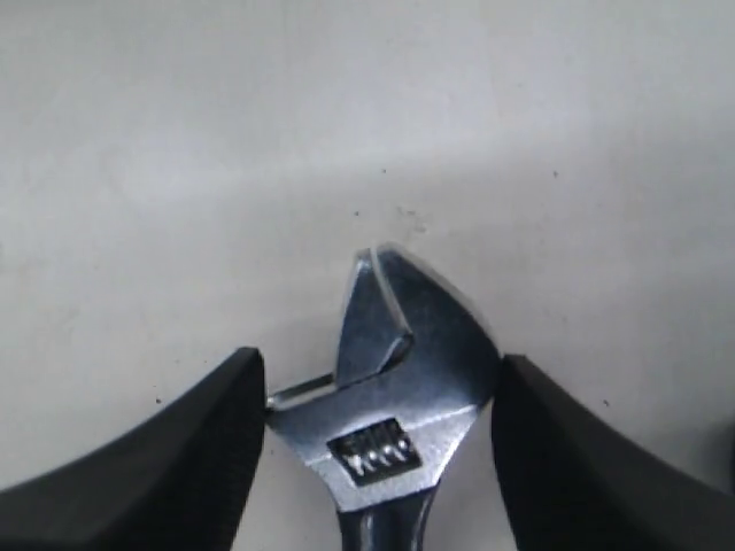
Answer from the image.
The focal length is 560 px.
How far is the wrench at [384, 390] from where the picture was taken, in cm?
The distance from the camera to the wrench at [384, 390] is 11.3 centimetres.
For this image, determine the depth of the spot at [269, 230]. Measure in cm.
The z-distance from the camera to the spot at [269, 230] is 15.4 centimetres.
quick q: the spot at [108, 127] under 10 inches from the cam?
Yep.
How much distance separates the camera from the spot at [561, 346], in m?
The spot at [561, 346] has a depth from the camera of 0.153 metres.
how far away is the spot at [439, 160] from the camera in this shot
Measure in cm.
In this image, the depth of the spot at [439, 160] is roughly 15.0 centimetres.
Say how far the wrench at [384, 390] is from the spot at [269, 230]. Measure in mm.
The distance from the wrench at [384, 390] to the spot at [269, 230] is 61 millimetres.
